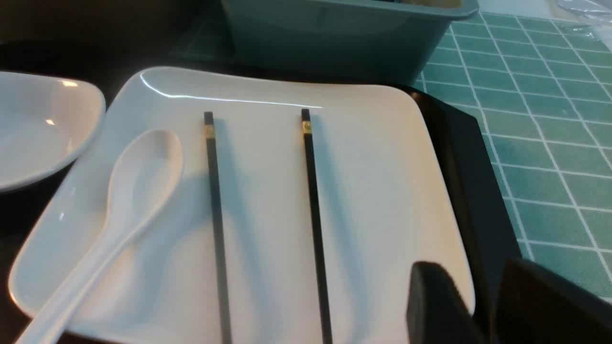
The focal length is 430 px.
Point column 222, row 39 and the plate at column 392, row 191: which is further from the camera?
Point column 222, row 39.

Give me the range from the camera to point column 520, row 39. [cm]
53.4 cm.

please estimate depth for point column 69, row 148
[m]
0.304 m.

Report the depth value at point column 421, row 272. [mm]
101 mm.

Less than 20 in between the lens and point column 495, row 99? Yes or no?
Yes.

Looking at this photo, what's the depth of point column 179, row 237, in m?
0.263 m.

